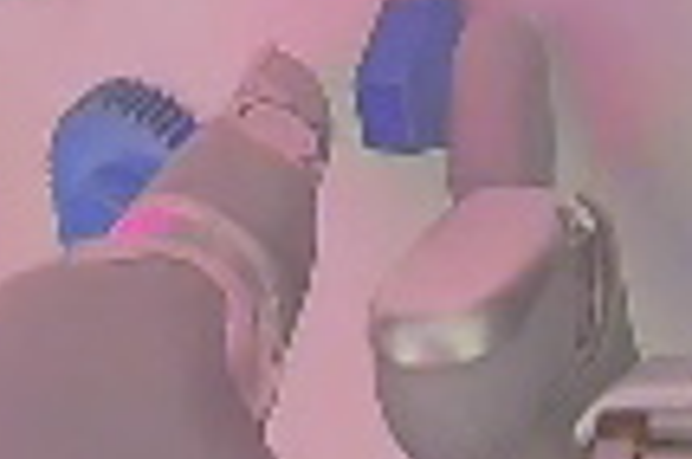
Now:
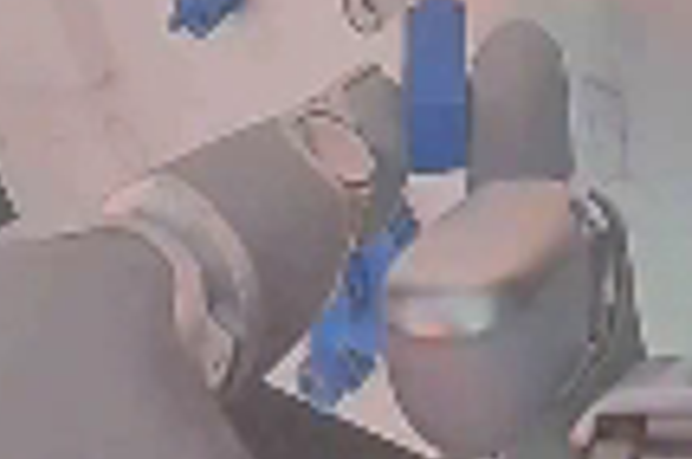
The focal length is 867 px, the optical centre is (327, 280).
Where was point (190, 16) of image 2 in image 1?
out of view
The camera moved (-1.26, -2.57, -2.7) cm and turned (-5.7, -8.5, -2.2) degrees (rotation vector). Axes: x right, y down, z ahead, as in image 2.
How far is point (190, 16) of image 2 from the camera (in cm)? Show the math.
Match in image 1: out of view, so can't triangulate
Estimated depth ≈ 20.1 cm
